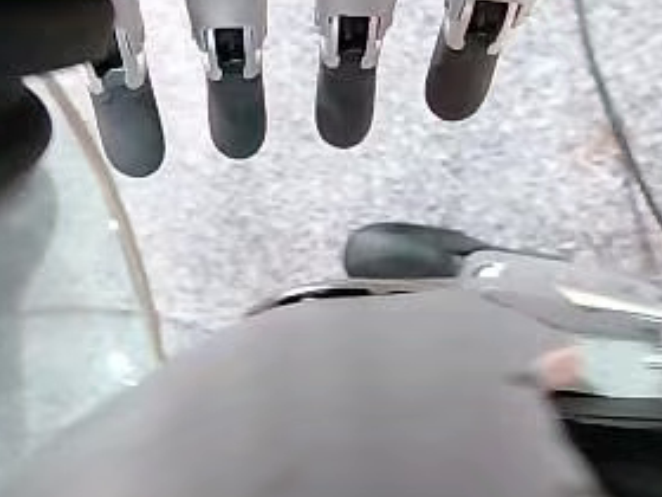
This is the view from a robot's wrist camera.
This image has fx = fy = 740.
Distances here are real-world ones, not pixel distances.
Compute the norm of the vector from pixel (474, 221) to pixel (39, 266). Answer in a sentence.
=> I get 42.2 cm.
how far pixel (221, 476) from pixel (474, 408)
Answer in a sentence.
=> They're about 5.1 cm apart.
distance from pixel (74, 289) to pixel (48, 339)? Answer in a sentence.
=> I'd say 5.8 cm.
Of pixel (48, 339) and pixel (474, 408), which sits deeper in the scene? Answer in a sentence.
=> Pixel (48, 339) sits farther back.
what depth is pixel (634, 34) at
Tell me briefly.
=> 67.3 cm.
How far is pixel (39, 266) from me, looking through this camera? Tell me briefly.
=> 73.3 cm, roughly.
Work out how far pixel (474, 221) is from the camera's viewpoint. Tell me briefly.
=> Close to 68.7 cm.
